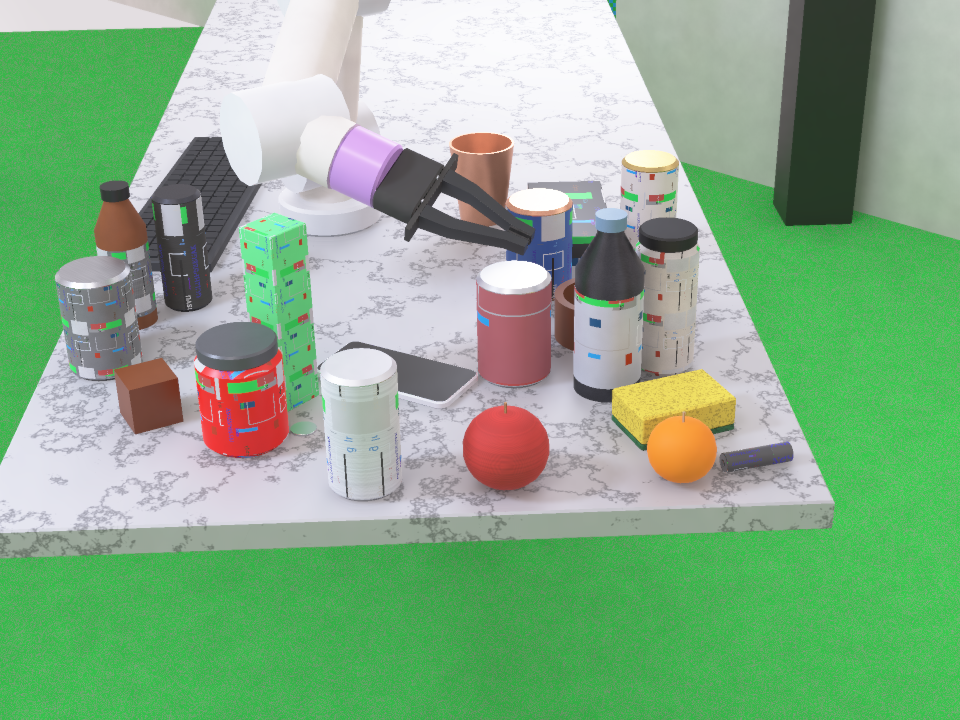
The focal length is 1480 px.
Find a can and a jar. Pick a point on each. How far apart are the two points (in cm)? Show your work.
Can: at (361, 424), depth ~ 126.2 cm
Jar: at (668, 294), depth ~ 144.7 cm
Gap in the image plane ~ 30.9 cm
Depth gap = 144.7 - 126.2 = 18.5 cm
Total distance = sqrt(gap in the image plane**2 + depth gap**2) = sqrt(30.9**2 + 18.5**2) = 36.0 cm
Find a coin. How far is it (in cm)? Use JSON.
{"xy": [303, 428], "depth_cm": 141.3}
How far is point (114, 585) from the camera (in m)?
2.582
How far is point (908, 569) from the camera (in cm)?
258.5
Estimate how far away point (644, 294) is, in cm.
145.9
